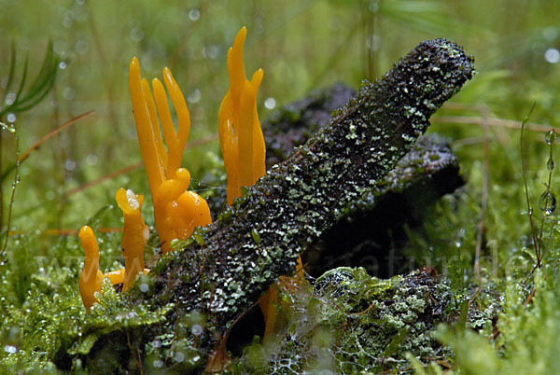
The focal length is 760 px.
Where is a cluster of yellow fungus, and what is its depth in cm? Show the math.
Position in the image: (177, 178)
Endpoints: (88, 310), (245, 30)
Size in the image = sqrt((245 - 88)**2 + (310 - 30)**2) = 321 px
Actual size ~ 5.7 cm
Distance from the camera = focal length * actual size / size in the image = 760 * 5.7 / 321 = 13.5 cm
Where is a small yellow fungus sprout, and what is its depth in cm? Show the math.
Position in the image: (168, 159)
Endpoints: (134, 57), (183, 238)
Size in the image = sqrt((183 - 134)**2 + (238 - 57)**2) = 188 px
Actual size ~ 3.4 cm
Distance from the camera = focal length * actual size / size in the image = 760 * 3.4 / 188 = 13.7 cm
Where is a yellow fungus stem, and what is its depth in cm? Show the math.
Position in the image: (241, 124)
Endpoints: (239, 31), (239, 195)
Size in the image = 195 - 31 = 164 px
Actual size ~ 2.9 cm
Distance from the camera = focal length * actual size / size in the image = 760 * 2.9 / 164 = 13.4 cm
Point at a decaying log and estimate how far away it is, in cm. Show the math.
Position in the image: (301, 196)
Endpoints: (88, 361), (460, 50)
Size in the image = sqrt((460 - 88)**2 + (361 - 50)**2) = 485 px
Actual size ~ 8.6 cm
Distance from the camera = focal length * actual size / size in the image = 760 * 8.6 / 485 = 13.5 cm
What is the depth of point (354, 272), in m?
0.141
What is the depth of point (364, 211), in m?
0.162
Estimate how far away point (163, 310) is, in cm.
12.7
